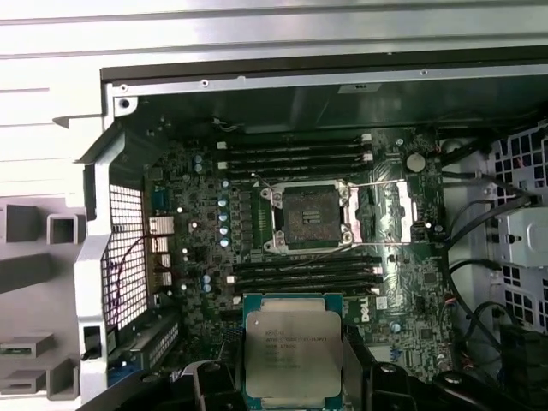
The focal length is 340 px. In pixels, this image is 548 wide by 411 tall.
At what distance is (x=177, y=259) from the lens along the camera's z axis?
35.2 centimetres

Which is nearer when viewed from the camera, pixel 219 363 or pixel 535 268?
pixel 219 363

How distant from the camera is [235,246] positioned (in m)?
0.355

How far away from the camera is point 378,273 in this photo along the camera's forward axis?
13.35 inches

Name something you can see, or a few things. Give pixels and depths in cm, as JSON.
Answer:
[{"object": "CPU socket", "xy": [308, 217], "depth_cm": 35.5}]

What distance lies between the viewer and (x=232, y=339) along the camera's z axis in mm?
142

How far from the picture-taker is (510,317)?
1.162 ft

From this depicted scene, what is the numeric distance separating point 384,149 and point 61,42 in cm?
37.9

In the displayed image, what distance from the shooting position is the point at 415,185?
360mm

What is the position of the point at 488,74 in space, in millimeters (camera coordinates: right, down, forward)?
(136, -85, 212)

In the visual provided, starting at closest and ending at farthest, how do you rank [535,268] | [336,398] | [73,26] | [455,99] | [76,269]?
[336,398] → [76,269] → [455,99] → [535,268] → [73,26]

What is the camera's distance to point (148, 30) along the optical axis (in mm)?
381

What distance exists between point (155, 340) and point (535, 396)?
0.325 meters

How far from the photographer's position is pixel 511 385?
30.9 cm

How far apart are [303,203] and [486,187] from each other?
0.207m

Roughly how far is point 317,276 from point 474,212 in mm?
192

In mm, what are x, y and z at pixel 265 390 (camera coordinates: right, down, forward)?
(-3, 80, 149)

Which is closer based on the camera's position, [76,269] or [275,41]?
[76,269]
